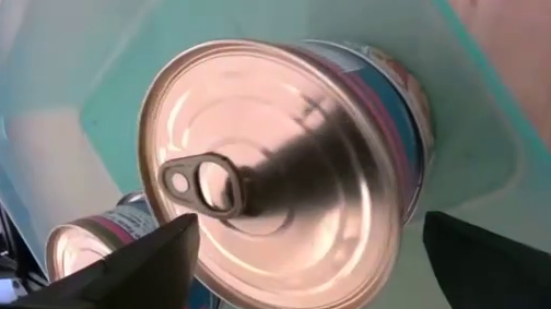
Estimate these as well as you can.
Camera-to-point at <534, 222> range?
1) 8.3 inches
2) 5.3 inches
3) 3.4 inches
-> 2)
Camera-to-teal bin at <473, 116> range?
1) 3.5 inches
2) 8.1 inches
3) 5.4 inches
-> 3)
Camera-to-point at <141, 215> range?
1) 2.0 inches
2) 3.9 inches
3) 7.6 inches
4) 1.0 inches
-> 3)
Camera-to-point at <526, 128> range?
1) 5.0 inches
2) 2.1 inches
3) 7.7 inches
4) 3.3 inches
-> 1)
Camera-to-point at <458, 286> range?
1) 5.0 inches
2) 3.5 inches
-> 2)
